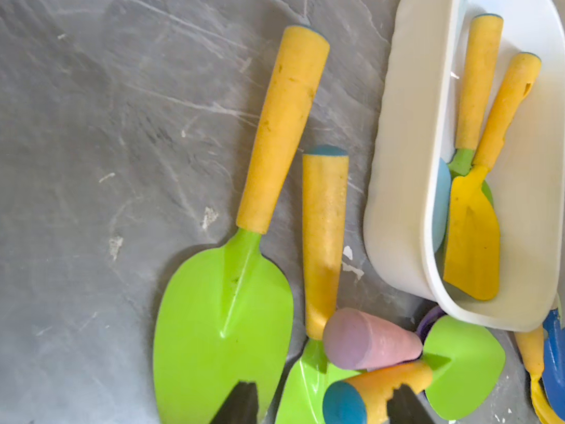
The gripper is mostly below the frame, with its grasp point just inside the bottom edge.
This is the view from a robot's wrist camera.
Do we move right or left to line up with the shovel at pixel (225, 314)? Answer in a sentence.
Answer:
To bring the tool in line with the shovel at pixel (225, 314), nudge it left.
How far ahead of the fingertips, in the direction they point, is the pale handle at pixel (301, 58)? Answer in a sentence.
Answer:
The approach depth from the fingertips to the pale handle at pixel (301, 58) is about 4.8 inches.
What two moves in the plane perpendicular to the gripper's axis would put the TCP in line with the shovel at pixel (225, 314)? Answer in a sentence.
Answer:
To line the gripper up with the shovel at pixel (225, 314) in its own frame, it should move 1.8 inches to the left and 1.6 inches down.
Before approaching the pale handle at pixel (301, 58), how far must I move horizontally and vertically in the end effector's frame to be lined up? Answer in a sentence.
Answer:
The alignment correction needed for the pale handle at pixel (301, 58) in the gripper's frame is 0.2 inches to the left and 2.8 inches up.
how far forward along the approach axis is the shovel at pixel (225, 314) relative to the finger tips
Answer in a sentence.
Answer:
The fingertips would come level with the shovel at pixel (225, 314) after a forward move of 3.0 inches.
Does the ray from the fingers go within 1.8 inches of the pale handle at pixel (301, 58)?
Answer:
no
